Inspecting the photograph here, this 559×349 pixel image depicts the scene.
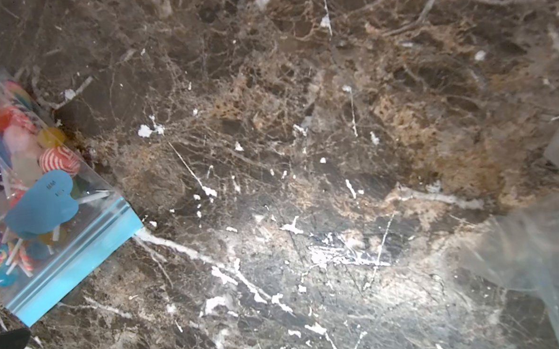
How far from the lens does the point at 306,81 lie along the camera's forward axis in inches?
6.67

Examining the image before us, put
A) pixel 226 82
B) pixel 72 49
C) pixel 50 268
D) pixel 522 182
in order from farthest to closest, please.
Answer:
pixel 50 268 > pixel 72 49 > pixel 226 82 > pixel 522 182

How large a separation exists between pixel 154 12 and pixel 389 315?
21.1cm

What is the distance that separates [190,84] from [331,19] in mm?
89

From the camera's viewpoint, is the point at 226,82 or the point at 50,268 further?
the point at 50,268

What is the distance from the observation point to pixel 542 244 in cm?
13.4

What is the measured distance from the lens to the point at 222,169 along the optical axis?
0.20 meters

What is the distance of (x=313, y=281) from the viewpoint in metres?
0.18

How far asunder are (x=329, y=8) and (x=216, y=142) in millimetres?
92

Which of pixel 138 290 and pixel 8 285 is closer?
pixel 138 290

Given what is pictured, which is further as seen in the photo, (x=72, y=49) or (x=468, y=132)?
(x=72, y=49)

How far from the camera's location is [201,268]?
0.22 meters

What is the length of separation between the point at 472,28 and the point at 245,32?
0.11 metres

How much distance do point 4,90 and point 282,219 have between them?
0.22 m

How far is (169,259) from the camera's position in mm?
226

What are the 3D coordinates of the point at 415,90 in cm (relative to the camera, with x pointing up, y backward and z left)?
(3.7, -14.8, -6.6)

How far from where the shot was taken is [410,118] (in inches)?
5.94

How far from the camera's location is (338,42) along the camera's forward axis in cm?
16.0

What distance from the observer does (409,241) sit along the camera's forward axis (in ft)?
0.52

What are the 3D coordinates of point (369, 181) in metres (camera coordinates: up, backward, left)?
(-0.003, -0.163, -0.048)

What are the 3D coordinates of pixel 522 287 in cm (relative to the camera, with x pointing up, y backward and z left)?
(-5.2, -13.9, -12.0)

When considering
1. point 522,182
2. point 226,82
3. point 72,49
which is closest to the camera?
point 522,182

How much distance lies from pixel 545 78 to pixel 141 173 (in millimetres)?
229
